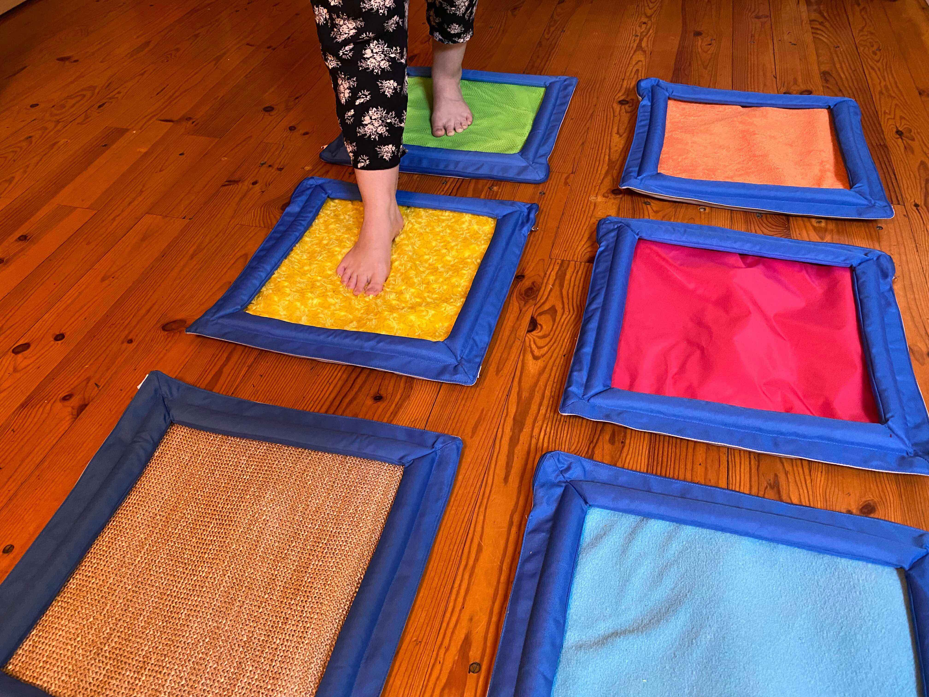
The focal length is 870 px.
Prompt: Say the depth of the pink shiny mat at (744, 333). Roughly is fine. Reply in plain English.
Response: The distance from the camera to the pink shiny mat at (744, 333) is 4 feet.

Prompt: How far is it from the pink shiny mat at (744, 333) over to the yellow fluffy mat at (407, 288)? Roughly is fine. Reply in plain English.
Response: The distance separating the pink shiny mat at (744, 333) and the yellow fluffy mat at (407, 288) is roughly 2 feet.

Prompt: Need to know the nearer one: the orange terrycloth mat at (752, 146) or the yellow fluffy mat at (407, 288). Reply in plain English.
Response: Of the orange terrycloth mat at (752, 146) and the yellow fluffy mat at (407, 288), the shallower in depth is the yellow fluffy mat.

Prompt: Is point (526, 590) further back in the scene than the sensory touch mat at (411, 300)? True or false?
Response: false

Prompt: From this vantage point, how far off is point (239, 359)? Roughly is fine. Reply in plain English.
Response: The z-distance from the camera to point (239, 359) is 4 feet.

